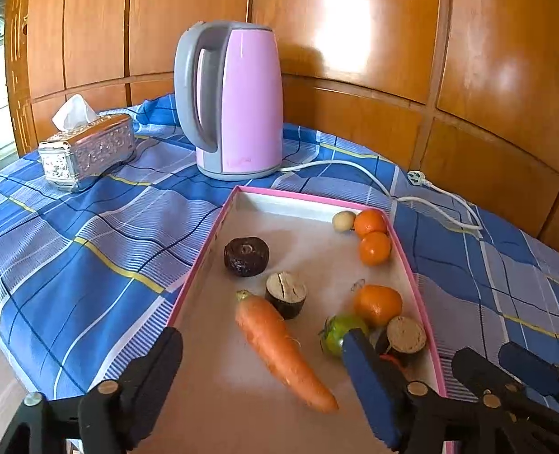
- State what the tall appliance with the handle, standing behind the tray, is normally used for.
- It is an electric kettle, normally used for boiling water.
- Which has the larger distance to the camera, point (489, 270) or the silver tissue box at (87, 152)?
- the silver tissue box at (87, 152)
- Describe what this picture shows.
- A pink-rimmed tray holding a carrot and various round fruit- and vegetable-like items sits on a blue patterned cloth, with a pink kettle and a tissue box behind it and black gripper parts in the foreground.
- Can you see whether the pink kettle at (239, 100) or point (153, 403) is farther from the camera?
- the pink kettle at (239, 100)
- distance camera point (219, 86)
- 33.8 cm
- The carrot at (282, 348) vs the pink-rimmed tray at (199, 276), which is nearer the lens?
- the carrot
